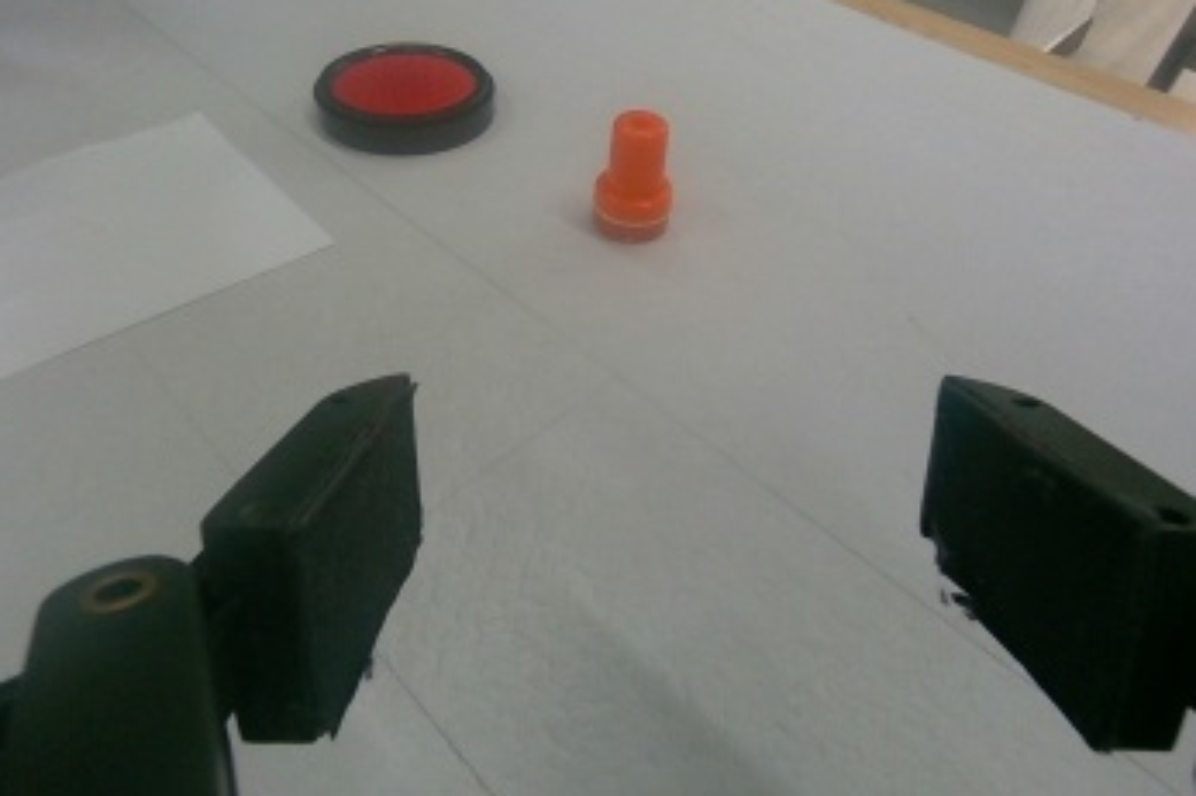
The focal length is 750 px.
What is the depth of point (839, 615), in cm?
16.6
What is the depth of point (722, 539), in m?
0.18
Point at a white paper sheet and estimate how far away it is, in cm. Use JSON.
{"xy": [39, 260], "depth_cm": 22.6}
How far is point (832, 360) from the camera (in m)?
0.22
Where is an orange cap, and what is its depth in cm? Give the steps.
Location: (635, 187)
Endpoints: (632, 111), (632, 239)
Span in the image = 239 - 111 = 128 px
Real span ~ 4.0 cm
Distance from the camera = focal length * real span / span in the image = 750 * 4.0 / 128 = 23.4 cm
